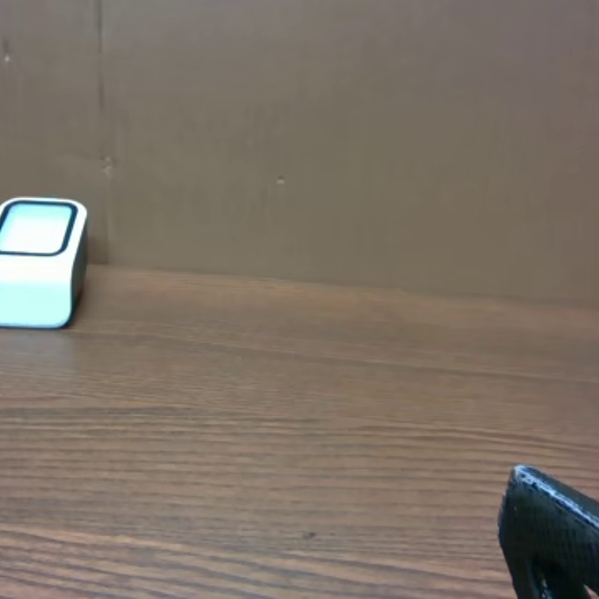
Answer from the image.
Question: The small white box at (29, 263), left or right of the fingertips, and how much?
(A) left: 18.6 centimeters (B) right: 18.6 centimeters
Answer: A

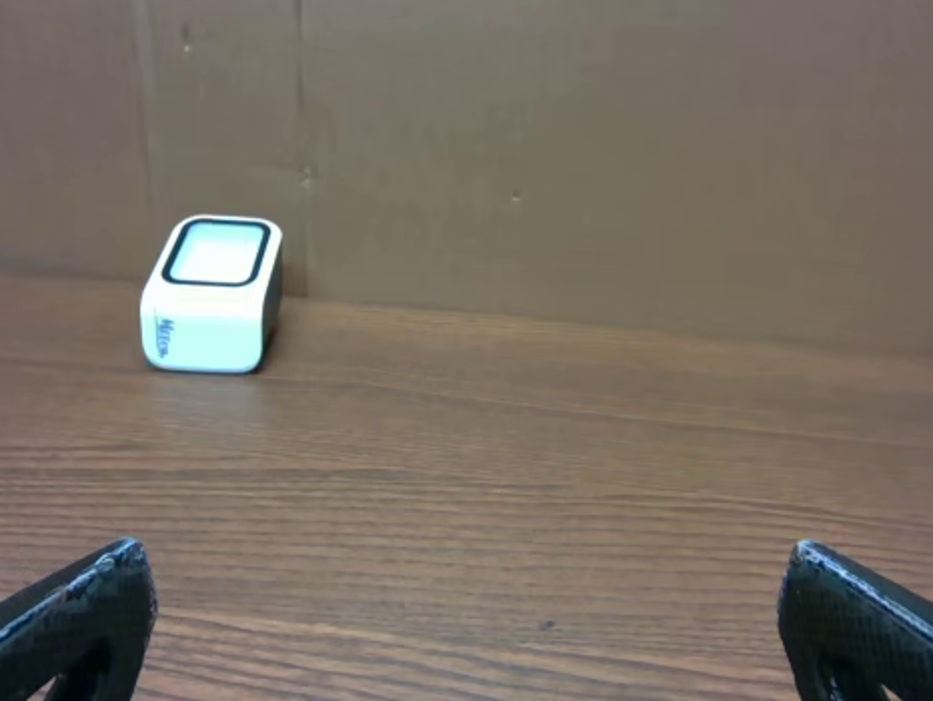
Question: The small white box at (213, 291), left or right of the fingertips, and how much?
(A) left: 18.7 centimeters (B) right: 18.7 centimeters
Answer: A

